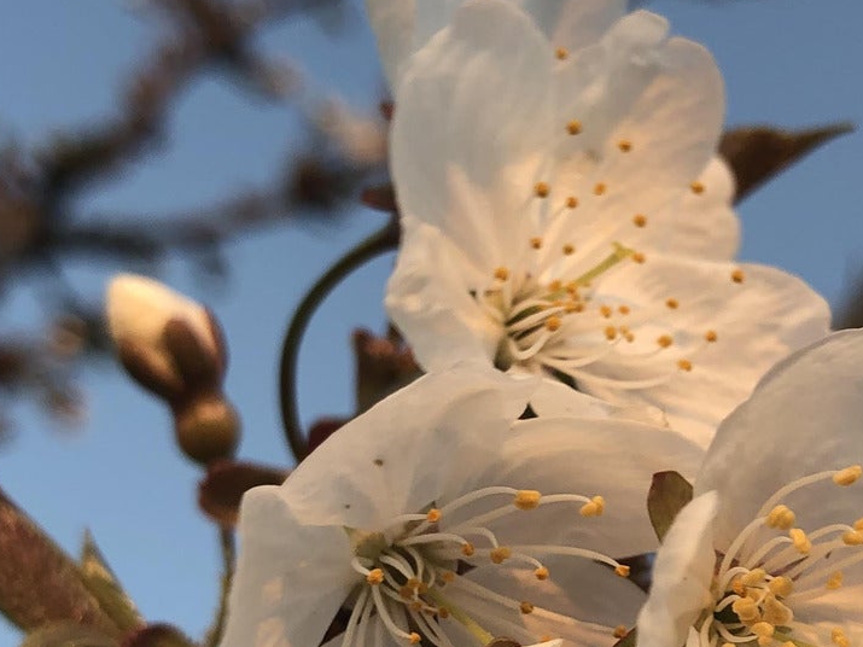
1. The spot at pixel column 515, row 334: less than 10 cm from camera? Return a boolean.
False
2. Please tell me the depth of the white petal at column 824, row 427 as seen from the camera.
Around 10.7 cm
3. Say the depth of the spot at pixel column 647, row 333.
Around 13.1 cm
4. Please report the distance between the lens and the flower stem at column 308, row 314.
Around 13.4 cm
